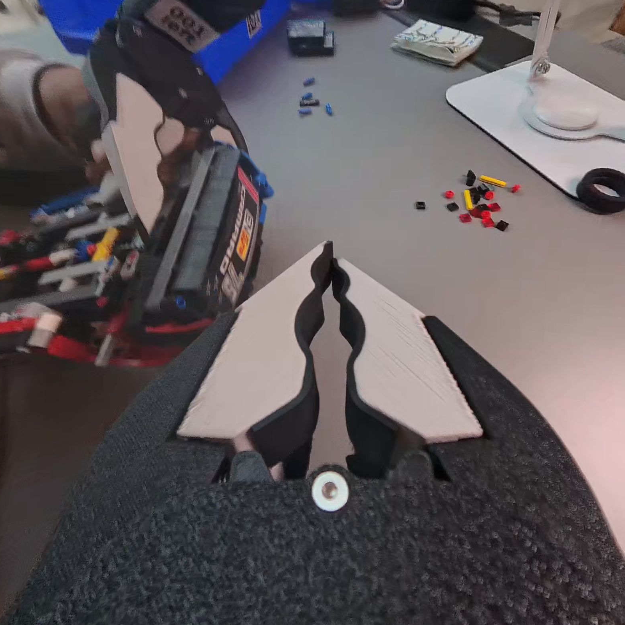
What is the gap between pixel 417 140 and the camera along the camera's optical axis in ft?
1.07

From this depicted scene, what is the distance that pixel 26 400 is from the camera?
23.8 centimetres

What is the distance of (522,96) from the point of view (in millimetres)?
342

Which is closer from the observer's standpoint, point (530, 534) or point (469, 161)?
point (530, 534)

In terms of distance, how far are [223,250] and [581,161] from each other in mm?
356

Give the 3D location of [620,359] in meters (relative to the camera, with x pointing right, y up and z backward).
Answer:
(0.208, -0.031, -0.206)

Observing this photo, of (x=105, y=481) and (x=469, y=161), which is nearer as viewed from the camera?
(x=105, y=481)

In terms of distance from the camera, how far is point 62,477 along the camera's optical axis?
21.3 centimetres

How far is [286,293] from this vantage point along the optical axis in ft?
0.34

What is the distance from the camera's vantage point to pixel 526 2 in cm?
190.5

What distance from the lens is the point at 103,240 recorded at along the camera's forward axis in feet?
0.63

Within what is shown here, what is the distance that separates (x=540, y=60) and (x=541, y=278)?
0.946 ft

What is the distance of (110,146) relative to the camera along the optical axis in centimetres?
17.1

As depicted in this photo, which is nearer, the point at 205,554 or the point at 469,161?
the point at 205,554

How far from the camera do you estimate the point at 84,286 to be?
0.572 feet

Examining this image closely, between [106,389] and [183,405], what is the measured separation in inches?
7.86

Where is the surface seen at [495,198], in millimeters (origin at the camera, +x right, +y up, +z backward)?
(171, 107, -280)

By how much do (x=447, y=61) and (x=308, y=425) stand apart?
1.652ft

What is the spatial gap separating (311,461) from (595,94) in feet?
1.61

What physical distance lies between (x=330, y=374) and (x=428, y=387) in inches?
5.99

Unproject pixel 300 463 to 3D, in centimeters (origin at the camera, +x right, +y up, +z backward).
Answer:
(-0.6, -8.8, -20.1)
